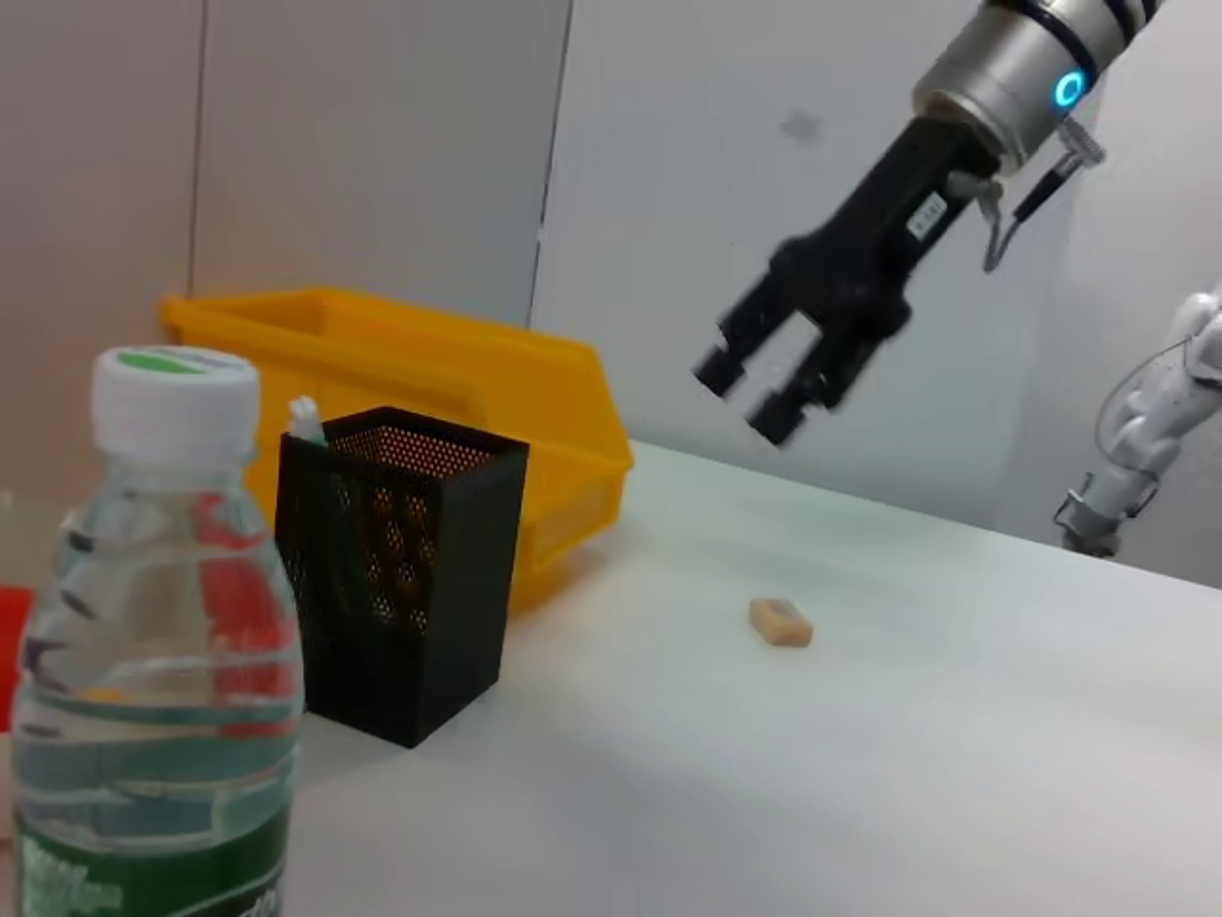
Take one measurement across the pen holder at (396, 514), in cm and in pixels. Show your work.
Actual size ≈ 13.4 cm
Edge pixels: (367, 733), (409, 413)
Apparent size = √((409 - 367)² + (733 - 413)²) = 323 px
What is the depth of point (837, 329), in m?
0.53
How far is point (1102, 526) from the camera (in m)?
2.02
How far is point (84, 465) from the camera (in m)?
0.57
